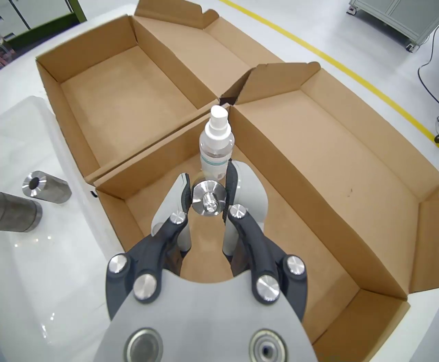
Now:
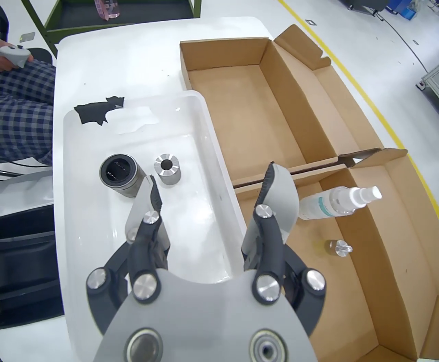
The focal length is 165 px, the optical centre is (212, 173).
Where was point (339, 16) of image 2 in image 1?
out of view
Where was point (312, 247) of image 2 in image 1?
hidden
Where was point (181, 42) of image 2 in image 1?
[36, 58]
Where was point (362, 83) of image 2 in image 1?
[294, 31]
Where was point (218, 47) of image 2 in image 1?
[79, 45]
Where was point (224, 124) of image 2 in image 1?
[109, 117]
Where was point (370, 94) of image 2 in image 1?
[305, 38]
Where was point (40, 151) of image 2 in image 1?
out of view
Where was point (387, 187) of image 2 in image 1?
[306, 111]
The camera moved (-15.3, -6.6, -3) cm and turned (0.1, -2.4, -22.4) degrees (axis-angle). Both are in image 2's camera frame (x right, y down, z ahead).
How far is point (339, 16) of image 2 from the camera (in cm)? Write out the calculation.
Match in image 1: out of view, so can't triangulate
Depth: about 189.4 cm
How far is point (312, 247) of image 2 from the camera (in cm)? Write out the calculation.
Match in image 1: hidden, so can't triangulate
Depth: about 27.7 cm
